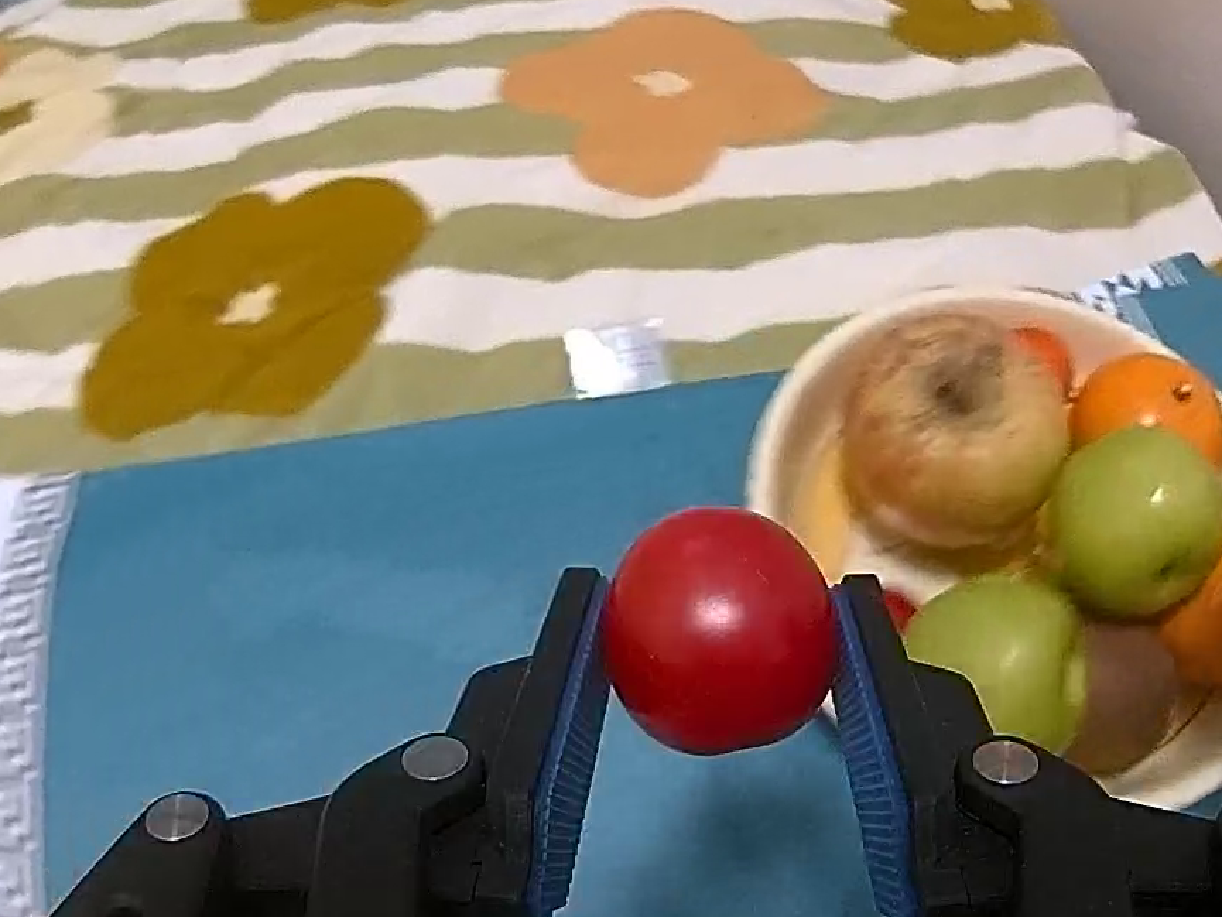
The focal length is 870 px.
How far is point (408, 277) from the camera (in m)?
0.587
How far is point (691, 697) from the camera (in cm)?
9.9
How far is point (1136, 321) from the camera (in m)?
0.359
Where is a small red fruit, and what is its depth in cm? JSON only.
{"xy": [715, 616], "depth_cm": 10.0}
